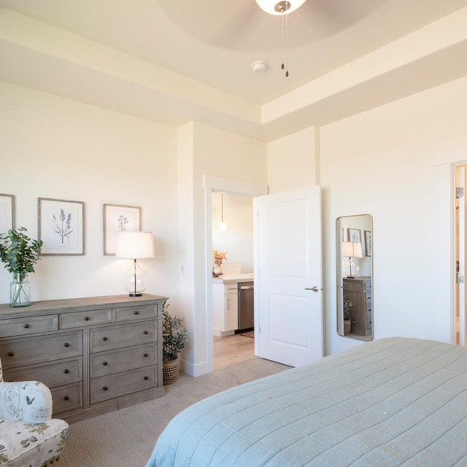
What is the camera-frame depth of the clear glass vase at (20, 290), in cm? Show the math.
Edges: (18, 272), (20, 307)
Physical span across the view ≈ 26.2 cm
Apparent span = √((20 − 18)² + (307 − 272)²) = 35 px
Focal length ≈ 340 px
Distance = focal length × physical span / apparent span = 340 × 26.2 / 35 = 254.5 cm
